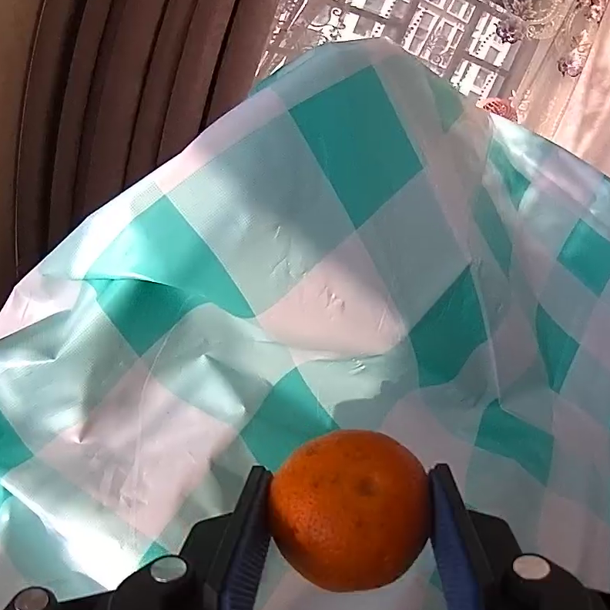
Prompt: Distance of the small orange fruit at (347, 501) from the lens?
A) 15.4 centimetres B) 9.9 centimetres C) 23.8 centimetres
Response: B)

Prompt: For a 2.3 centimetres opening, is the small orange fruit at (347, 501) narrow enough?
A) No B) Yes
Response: A)

